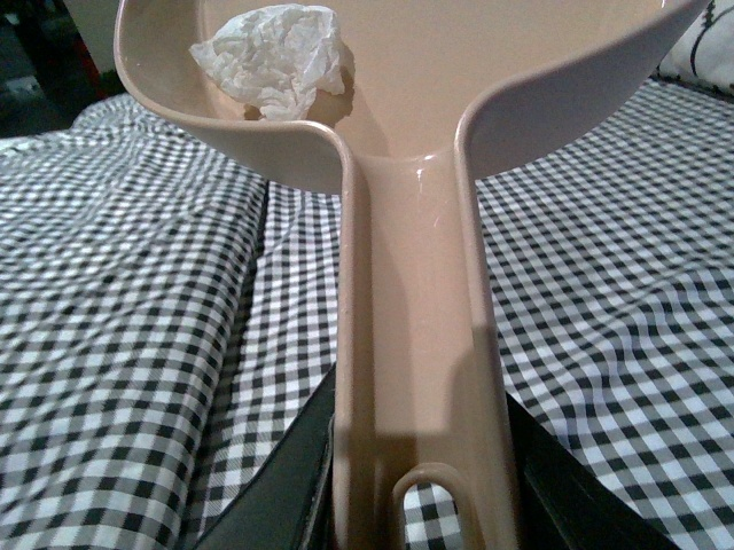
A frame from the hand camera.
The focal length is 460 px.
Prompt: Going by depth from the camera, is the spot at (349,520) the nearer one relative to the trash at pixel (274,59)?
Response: yes

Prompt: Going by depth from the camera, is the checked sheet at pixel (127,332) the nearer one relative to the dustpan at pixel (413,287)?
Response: no

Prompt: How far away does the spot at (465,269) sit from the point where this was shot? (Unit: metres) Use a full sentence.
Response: The spot at (465,269) has a depth from the camera of 0.088 m.

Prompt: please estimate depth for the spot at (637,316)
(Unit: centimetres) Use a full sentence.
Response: Looking through the camera, the spot at (637,316) is about 39.0 cm away.

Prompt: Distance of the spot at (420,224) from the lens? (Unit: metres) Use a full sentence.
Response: Relative to the camera, the spot at (420,224) sits at a depth of 0.109 m.

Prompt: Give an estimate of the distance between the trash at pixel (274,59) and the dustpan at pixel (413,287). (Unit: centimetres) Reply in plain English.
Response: Straight-line distance, the trash at pixel (274,59) to the dustpan at pixel (413,287): 13.3 cm.

